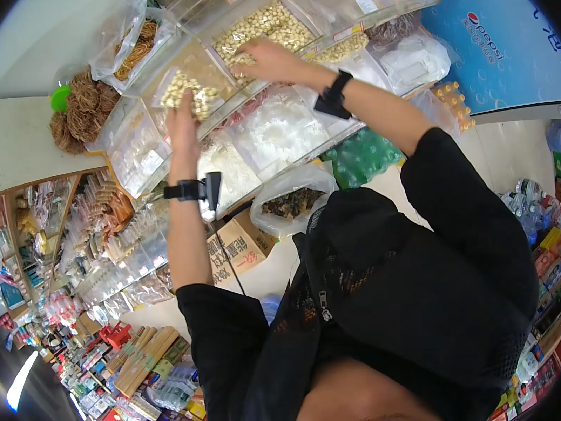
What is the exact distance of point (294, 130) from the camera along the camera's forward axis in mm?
699

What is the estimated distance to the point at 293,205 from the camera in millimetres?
804

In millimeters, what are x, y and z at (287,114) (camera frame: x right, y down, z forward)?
(28, -340, 717)

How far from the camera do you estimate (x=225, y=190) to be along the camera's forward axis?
0.78 meters

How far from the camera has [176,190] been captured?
0.33m

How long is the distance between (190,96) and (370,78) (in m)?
0.63

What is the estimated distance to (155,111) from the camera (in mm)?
455

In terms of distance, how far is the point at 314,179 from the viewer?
2.313 feet

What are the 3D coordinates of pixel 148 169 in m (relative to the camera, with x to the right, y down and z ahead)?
(-0.372, -0.115, 0.520)

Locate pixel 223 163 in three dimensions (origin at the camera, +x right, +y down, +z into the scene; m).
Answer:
(-0.215, -0.176, 0.787)

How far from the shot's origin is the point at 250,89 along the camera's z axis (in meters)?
0.48

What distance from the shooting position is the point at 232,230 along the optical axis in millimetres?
757

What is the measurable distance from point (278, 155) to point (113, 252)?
0.93m

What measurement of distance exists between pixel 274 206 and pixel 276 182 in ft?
0.47

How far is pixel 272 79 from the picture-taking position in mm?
315

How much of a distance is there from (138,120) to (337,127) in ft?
2.05

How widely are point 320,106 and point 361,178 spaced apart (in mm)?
559

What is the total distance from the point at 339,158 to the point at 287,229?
14.02 inches
